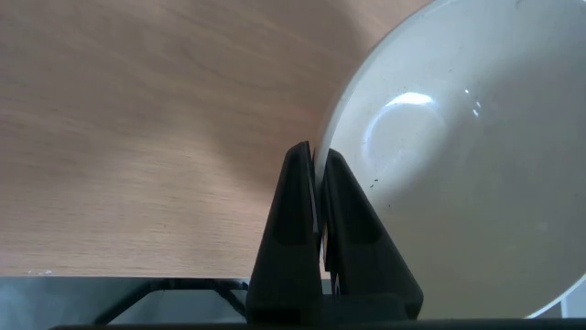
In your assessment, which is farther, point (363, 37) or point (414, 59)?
point (363, 37)

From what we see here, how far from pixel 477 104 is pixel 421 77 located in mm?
39

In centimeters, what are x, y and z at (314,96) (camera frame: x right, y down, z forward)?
(1.4, -4.3, 18.2)

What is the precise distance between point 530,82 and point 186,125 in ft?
0.553

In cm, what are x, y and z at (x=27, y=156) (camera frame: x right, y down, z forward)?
(-9.7, -0.4, 10.8)

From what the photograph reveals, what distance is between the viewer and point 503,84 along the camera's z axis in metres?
0.150

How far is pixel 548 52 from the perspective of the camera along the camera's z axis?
0.133m

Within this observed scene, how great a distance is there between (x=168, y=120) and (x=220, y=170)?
0.033 m

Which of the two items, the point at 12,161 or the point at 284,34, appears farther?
the point at 284,34

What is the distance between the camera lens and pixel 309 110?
180 millimetres

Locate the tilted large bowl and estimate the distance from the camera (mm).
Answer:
(458, 165), 170 mm

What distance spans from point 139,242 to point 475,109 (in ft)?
0.591

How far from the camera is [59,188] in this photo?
11.2 centimetres

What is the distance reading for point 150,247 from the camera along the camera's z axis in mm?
127

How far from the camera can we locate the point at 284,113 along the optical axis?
0.557 ft

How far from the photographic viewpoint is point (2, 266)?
0.335 ft

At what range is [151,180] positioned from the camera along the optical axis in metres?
0.130
